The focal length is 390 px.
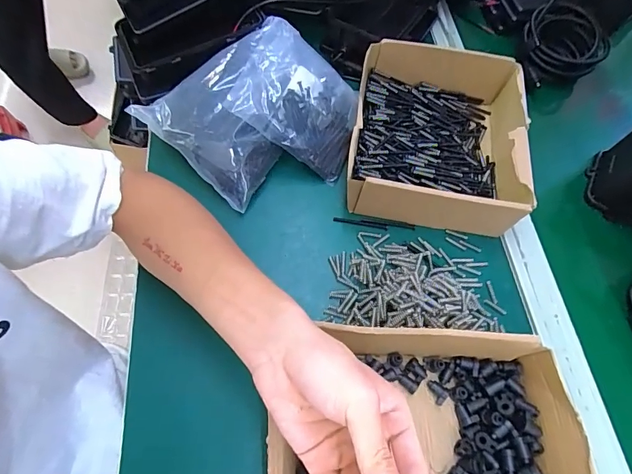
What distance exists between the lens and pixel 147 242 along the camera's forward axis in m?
0.329

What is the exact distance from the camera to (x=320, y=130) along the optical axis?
45.1cm

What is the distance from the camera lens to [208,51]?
1.543 ft

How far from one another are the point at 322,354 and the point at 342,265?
0.616ft

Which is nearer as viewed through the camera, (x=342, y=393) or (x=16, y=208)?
(x=342, y=393)

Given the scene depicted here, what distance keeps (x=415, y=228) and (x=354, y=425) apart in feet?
0.903

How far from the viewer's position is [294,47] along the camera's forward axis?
44.8 cm

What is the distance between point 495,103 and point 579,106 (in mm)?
523

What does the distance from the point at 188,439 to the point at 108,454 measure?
11.9cm

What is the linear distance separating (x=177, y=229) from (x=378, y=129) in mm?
269

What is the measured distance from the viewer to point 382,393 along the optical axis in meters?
0.248

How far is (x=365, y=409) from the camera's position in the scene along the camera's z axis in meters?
0.212

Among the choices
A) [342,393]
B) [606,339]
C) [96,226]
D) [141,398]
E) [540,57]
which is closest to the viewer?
[342,393]

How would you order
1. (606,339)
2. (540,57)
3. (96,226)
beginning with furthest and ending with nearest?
(540,57), (606,339), (96,226)

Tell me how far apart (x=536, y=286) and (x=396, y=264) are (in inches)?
6.04

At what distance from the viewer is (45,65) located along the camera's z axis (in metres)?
1.108

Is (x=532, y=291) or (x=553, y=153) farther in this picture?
(x=553, y=153)

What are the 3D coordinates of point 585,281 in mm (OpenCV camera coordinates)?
(344, 56, 510)

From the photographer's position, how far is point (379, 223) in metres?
0.446

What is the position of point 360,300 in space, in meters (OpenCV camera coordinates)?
(0.045, 0.064, 0.399)

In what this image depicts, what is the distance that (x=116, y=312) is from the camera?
109.6cm

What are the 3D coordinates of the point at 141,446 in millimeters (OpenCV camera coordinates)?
(-163, 195, 366)

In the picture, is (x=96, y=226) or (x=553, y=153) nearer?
(x=96, y=226)
